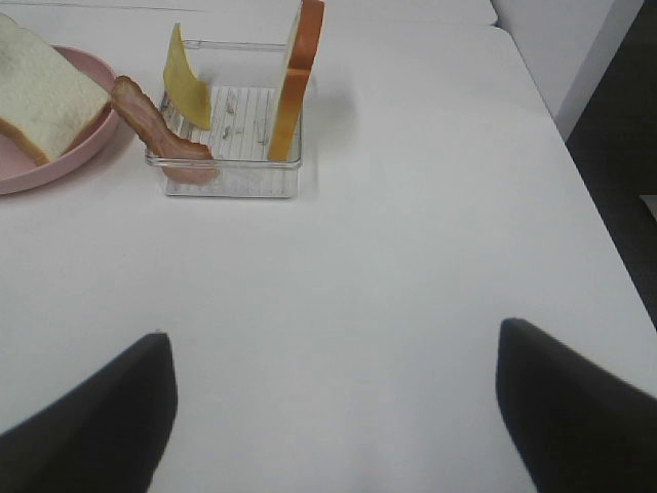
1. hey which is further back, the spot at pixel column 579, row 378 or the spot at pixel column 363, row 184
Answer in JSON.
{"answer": "spot at pixel column 363, row 184"}
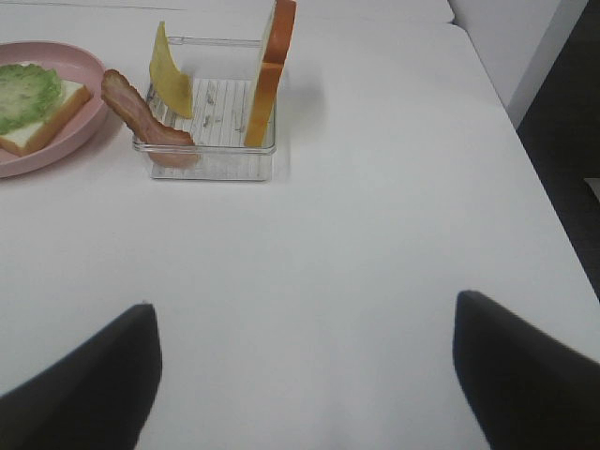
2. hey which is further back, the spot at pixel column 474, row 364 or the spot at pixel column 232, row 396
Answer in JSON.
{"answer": "spot at pixel column 232, row 396"}
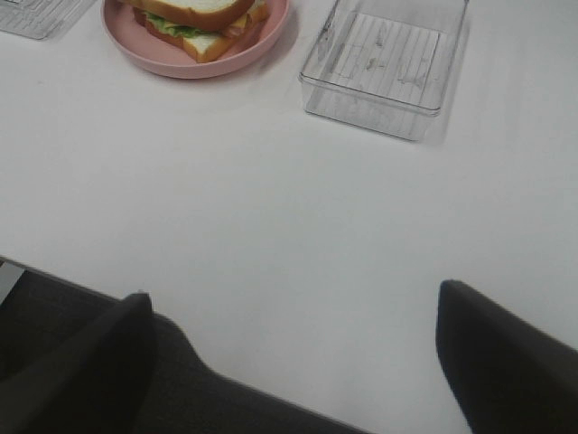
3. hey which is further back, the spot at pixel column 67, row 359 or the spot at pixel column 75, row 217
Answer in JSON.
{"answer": "spot at pixel column 75, row 217"}
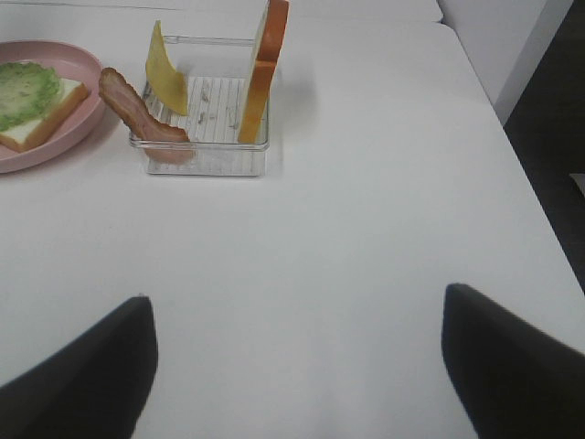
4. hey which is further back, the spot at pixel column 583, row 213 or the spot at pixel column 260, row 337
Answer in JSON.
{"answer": "spot at pixel column 583, row 213"}
